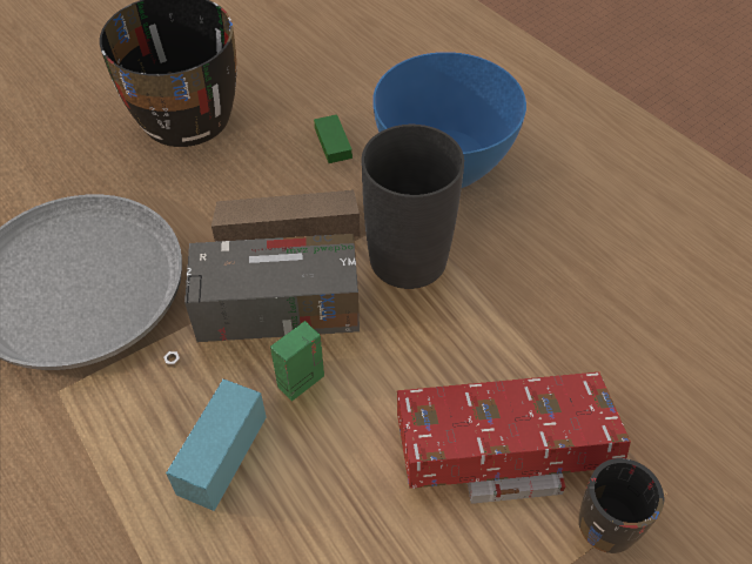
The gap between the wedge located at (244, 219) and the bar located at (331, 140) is 0.04 m.
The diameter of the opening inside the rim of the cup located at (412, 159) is 0.09 m.
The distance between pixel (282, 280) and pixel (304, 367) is 0.08 m.
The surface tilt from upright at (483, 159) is 10 degrees.
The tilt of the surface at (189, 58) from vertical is 13 degrees.
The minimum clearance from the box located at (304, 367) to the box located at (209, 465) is 0.03 m.
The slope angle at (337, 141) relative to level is 0 degrees.
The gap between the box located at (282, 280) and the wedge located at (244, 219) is 0.05 m.
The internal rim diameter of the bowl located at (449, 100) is 0.16 m.
